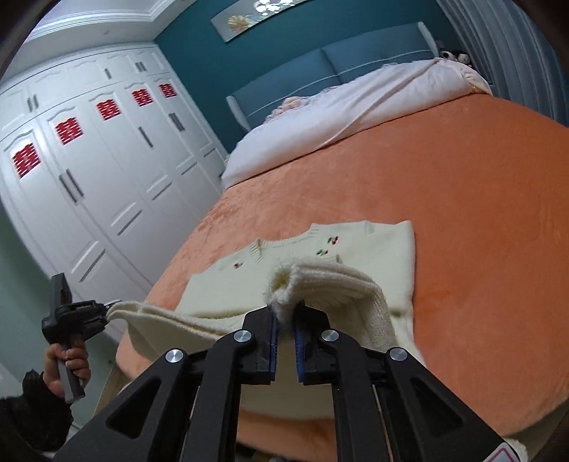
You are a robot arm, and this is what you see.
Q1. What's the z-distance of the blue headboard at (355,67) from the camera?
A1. Depth: 49.5 inches.

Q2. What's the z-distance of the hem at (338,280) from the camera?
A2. Depth: 4.1 inches.

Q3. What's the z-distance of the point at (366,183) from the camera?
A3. Depth: 20.4 inches.

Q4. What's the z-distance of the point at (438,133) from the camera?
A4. Depth: 21.3 inches.

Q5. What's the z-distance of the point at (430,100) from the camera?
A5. Depth: 30.0 inches.

